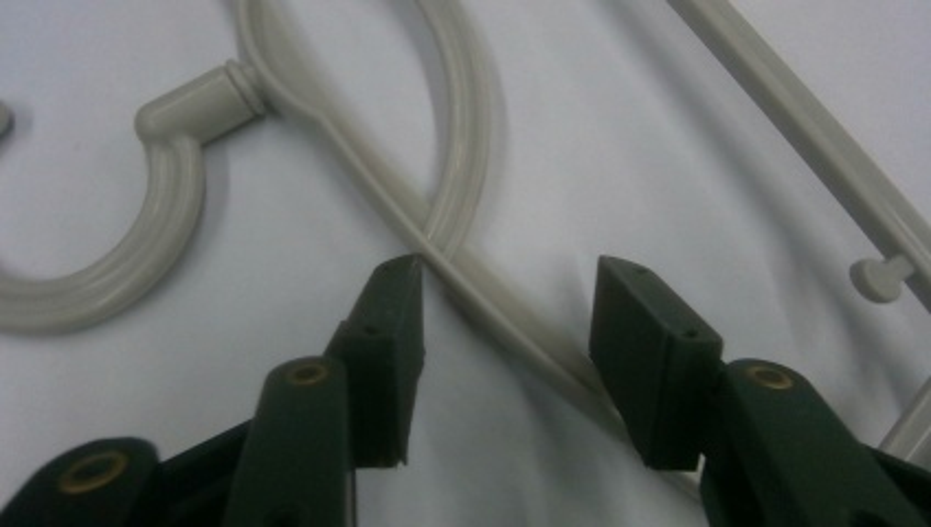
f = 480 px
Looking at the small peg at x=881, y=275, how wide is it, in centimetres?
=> around 1.3cm
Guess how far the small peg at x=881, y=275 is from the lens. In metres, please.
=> around 0.115m
